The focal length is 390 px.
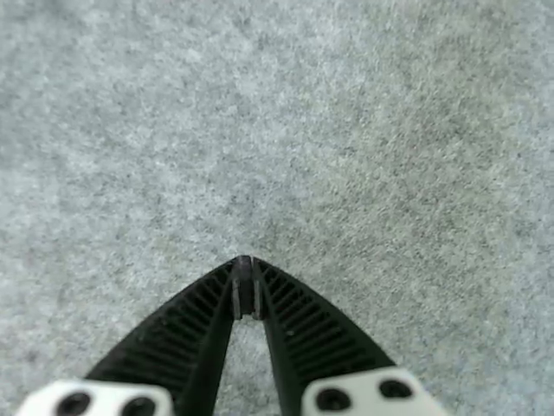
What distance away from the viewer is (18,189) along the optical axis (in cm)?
12.3

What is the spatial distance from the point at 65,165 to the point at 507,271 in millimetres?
161

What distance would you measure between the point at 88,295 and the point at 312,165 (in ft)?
0.283

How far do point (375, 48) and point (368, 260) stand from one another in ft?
0.240

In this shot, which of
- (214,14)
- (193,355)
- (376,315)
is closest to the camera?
(193,355)

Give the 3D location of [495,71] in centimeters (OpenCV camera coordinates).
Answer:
(8.1, -4.6, 13.9)

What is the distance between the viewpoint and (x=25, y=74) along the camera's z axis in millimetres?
120

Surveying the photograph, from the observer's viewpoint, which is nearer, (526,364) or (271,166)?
(271,166)

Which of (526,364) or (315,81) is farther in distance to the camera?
(526,364)

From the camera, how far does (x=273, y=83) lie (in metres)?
0.130

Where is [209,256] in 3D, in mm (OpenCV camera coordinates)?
(-19, 18, 134)

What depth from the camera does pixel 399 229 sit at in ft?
0.468

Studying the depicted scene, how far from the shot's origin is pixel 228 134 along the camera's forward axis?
0.130 m

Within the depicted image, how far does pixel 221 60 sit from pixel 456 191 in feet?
0.311

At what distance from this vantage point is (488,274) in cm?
14.9

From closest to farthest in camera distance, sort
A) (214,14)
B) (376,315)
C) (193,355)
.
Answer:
(193,355) < (214,14) < (376,315)

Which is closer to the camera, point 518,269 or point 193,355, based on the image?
point 193,355

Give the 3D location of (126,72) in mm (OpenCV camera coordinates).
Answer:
(-43, -41, 123)

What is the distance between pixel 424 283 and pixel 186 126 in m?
0.102

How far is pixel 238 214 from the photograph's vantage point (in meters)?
0.133

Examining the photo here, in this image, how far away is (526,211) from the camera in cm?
14.8

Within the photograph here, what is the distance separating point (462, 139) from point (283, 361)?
0.339 ft

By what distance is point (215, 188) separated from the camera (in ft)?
0.429
